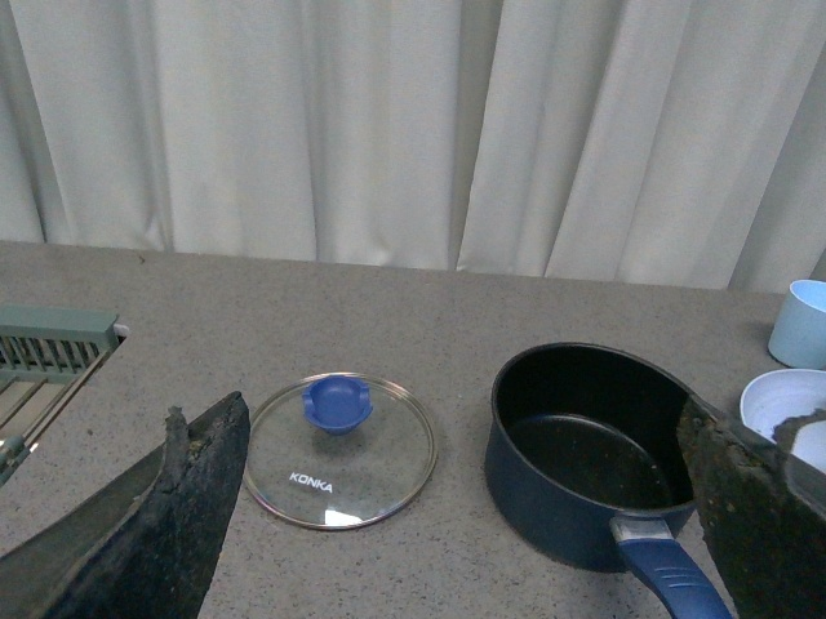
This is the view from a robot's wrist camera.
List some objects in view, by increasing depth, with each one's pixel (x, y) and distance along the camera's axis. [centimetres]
glass pot lid: [337, 450]; 44.1 cm
dark blue saucepan: [584, 459]; 44.4 cm
white bowl: [771, 399]; 51.8 cm
light blue cup: [798, 338]; 56.8 cm
green dish rack: [47, 353]; 59.8 cm
white curtain: [678, 142]; 61.9 cm

